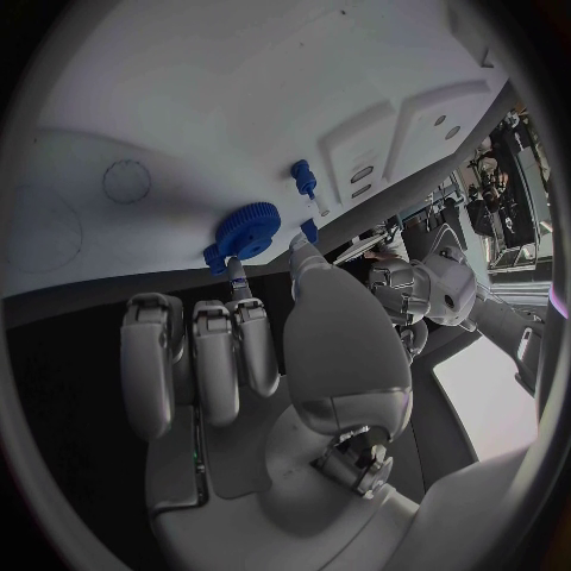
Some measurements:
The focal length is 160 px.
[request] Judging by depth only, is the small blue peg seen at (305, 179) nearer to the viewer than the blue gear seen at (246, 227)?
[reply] Yes.
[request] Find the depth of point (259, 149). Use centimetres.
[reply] Around 7.3 cm.
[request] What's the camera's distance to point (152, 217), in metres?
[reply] Maybe 0.073 m.
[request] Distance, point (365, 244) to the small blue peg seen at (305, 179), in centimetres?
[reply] Just about 150.8 cm.
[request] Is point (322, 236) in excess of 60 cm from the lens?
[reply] No.
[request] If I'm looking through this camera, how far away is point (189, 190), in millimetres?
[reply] 74 mm or so.
